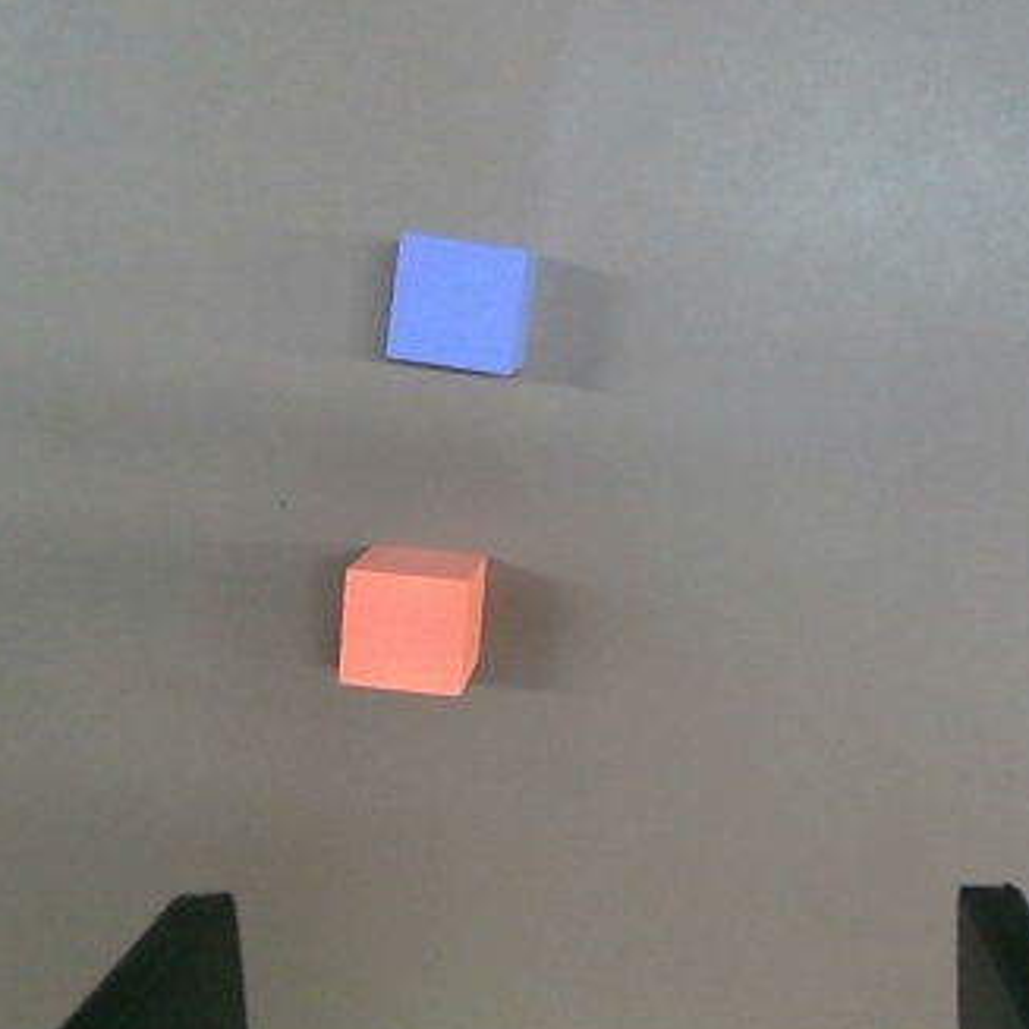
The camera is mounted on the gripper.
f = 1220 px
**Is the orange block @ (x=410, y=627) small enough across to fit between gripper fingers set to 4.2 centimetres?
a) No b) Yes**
a

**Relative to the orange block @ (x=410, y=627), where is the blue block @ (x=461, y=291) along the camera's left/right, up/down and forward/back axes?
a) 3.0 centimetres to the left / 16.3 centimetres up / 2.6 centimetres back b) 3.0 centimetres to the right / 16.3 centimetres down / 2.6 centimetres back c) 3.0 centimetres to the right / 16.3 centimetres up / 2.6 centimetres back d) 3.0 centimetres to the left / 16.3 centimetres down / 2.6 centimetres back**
c

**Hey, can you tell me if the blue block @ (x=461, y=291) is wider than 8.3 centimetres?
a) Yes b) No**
b

